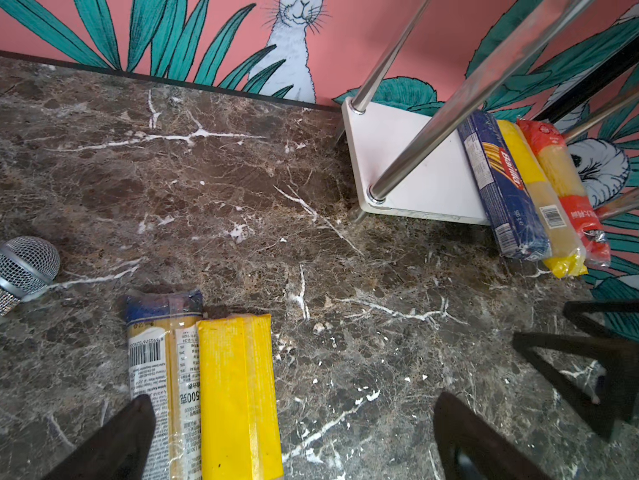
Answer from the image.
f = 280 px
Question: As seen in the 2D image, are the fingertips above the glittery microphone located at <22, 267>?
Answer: no

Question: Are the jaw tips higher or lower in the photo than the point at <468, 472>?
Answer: higher

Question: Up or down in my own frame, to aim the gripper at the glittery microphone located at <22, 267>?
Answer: down

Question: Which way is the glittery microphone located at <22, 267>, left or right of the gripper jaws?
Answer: left

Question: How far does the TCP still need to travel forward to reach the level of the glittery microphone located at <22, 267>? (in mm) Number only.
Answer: 162

